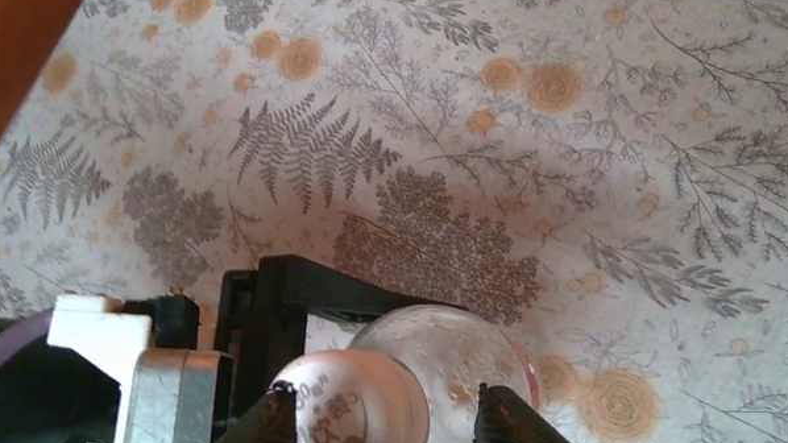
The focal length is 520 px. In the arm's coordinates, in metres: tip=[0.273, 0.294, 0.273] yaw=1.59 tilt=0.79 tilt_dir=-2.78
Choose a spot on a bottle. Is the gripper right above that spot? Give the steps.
Bottle: pixel (388, 402)
Where the gripper would land: (396, 412)
Gap right in the image ~ -0.002 m
Gap up in the image ~ 0.002 m
Image right, in the arm's axes = (cos(yaw), sin(yaw)) = (cos(1.59), sin(1.59)) = (-0.019, 1.000)
Image up, in the arm's axes = (-sin(yaw), cos(yaw)) = (-1.000, -0.019)
Move = gap right * image right + gap up * image up = -0.002 * (-0.019, 1.000) + 0.002 * (-1.000, -0.019) = (-0.002, -0.002) m
Target = tip + move = (0.273, 0.294) + (-0.002, -0.002) = (0.271, 0.292) m
Distance to move = sqrt((-0.002)**2 + (-0.002)**2) = 0.003 m
Lined up (within 0.02 m)? 0.003 < 0.02, so yes
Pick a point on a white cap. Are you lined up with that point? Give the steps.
White cap: pixel (361, 408)
Where the gripper would land: (396, 412)
Gap right in the image ~ -0.006 m
Gap up in the image ~ 0.001 m
Image right, in the arm's axes = (cos(yaw), sin(yaw)) = (cos(1.59), sin(1.59)) = (-0.019, 1.000)
Image up, in the arm's axes = (-sin(yaw), cos(yaw)) = (-1.000, -0.019)
Move = gap right * image right + gap up * image up = -0.006 * (-0.019, 1.000) + 0.001 * (-1.000, -0.019) = (-0.001, -0.006) m
Target = tip + move = (0.273, 0.294) + (-0.001, -0.006) = (0.272, 0.288) m
Distance to move = sqrt((-0.001)**2 + (-0.006)**2) = 0.006 m
Lined up (within 0.02 m)? 0.006 < 0.02, so yes
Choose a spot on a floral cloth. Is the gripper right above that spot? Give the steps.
Floral cloth: pixel (525, 124)
Where the gripper would land: (396, 412)
Gap right in the image ~ 0.024 m
Gap up in the image ~ 0.184 m
Image right, in the arm's axes = (cos(yaw), sin(yaw)) = (cos(1.59), sin(1.59)) = (-0.019, 1.000)
Image up, in the arm's axes = (-sin(yaw), cos(yaw)) = (-1.000, -0.019)
Move = gap right * image right + gap up * image up = 0.024 * (-0.019, 1.000) + 0.184 * (-1.000, -0.019) = (-0.184, 0.021) m
Target = tip + move = (0.273, 0.294) + (-0.184, 0.021) = (0.089, 0.315) m
Distance to move = sqrt((-0.184)**2 + 0.021**2) = 0.185 m
Lined up (within 0.02 m)? 0.185 >= 0.02, so no
